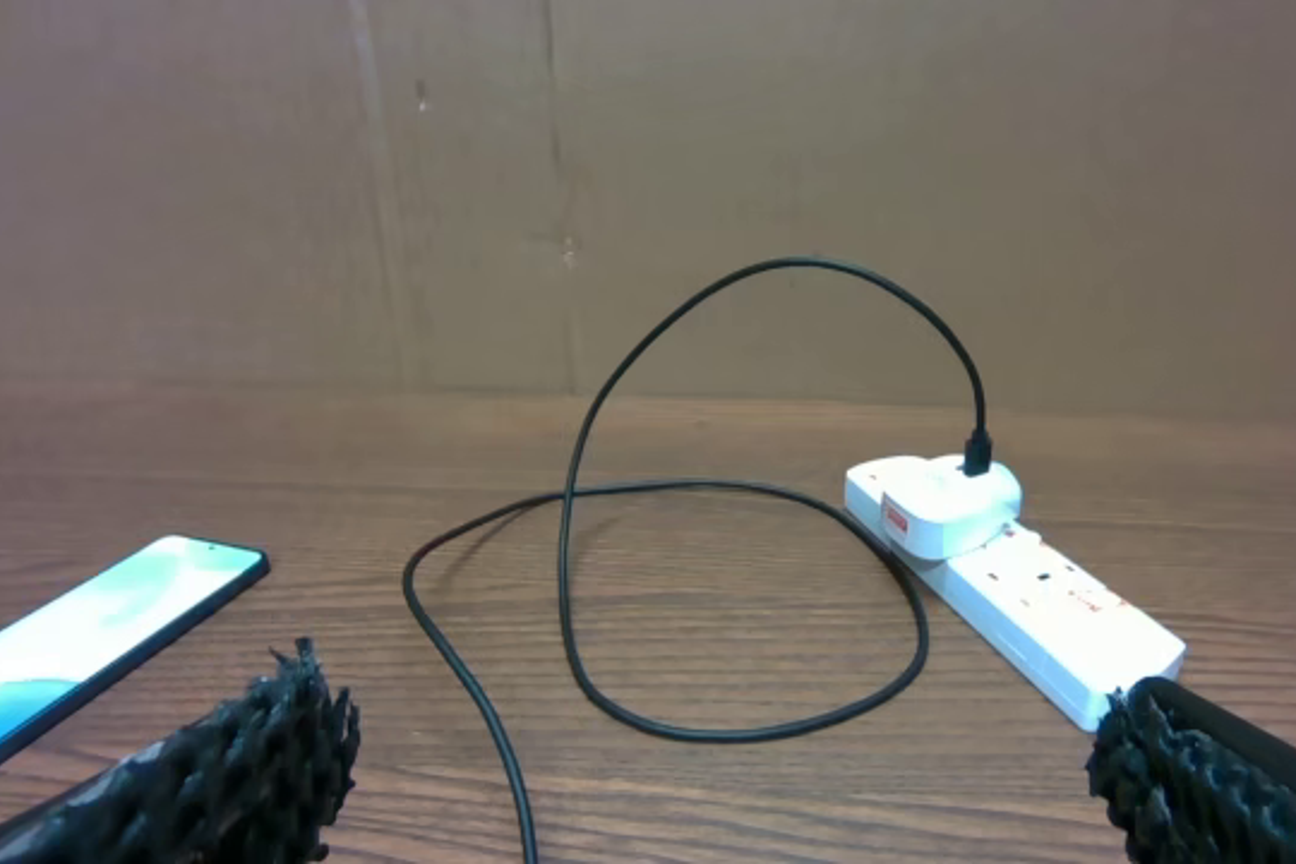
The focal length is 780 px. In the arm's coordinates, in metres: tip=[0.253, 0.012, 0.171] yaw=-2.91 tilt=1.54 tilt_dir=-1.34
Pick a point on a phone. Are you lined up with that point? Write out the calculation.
Phone: at (66, 651)
Going straight down, the gripper lands: below the image
Error right in the image ≈ -0.310 m
Error up in the image ≈ 0.198 m
Image right, in the arm's axes = (cos(yaw), sin(yaw)) = (cos(-2.91), sin(-2.91)) = (-0.973, -0.230)
Image up, in the arm's axes = (-sin(yaw), cos(yaw)) = (0.230, -0.973)
Move = error right × image right + error up × image up = -0.310 × (-0.973, -0.230) + 0.198 × (0.230, -0.973) = (0.347, -0.121) m
Goal = tip + move = (0.253, 0.012) + (0.347, -0.121) = (0.600, -0.109) m
Length of the move = √(0.347² + (-0.121)²) = 0.367 m
Lined up (within 0.02 m)? 0.367 ≥ 0.02, so no
